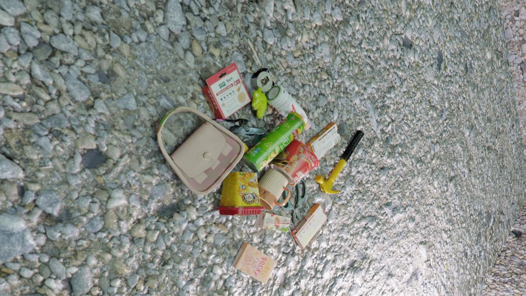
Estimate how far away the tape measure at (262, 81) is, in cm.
116.4
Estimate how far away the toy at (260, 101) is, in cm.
114.6
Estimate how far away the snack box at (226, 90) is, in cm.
107.6
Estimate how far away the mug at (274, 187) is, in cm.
118.6
